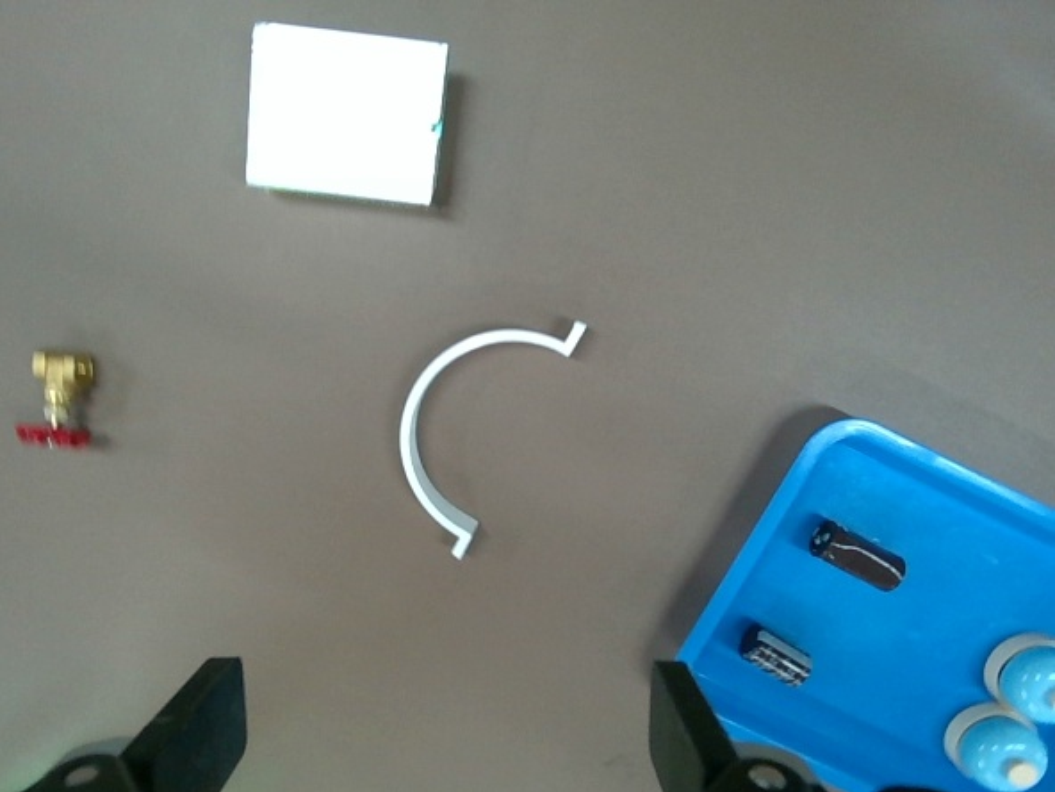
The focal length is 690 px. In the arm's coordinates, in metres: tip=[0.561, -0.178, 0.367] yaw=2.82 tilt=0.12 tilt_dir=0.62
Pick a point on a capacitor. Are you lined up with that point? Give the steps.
Capacitor: at (856, 552)
Going straight down, the gripper lands at: (511, 426)
Gap right in the picture ≈ 0.252 m
Gap up in the picture ≈ -0.090 m
Picture right, in the arm's axes = (cos(yaw), sin(yaw)) = (cos(2.82), sin(2.82)) = (-0.949, 0.316)
Picture up, in the arm's axes = (-sin(yaw), cos(yaw)) = (-0.316, -0.949)
Move = gap right × picture right + gap up × picture up = 0.252 × (-0.949, 0.316) + (-0.090) × (-0.316, -0.949) = (-0.211, 0.165) m
Goal = tip + move = (0.561, -0.178) + (-0.211, 0.165) = (0.350, -0.013) m
Length of the move = √((-0.211)² + 0.165²) = 0.268 m
Lined up (within 0.02 m)? 0.268 ≥ 0.02, so no
